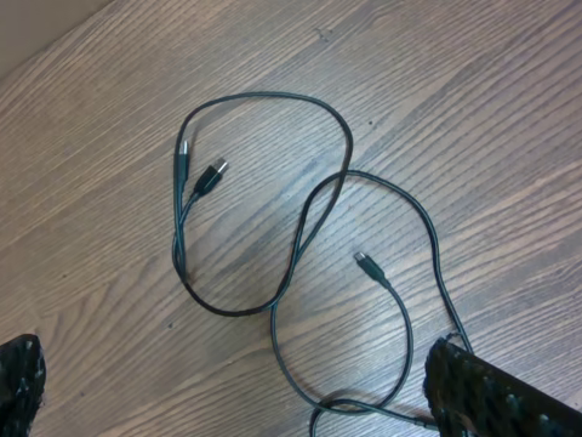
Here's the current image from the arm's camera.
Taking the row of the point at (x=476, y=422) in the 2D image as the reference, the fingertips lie above it.
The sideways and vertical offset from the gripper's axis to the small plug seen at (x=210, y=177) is 2.8 cm left and 5.8 cm down.
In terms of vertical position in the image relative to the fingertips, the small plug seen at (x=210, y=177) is further up.
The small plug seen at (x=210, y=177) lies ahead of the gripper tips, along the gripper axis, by 28.4 cm.
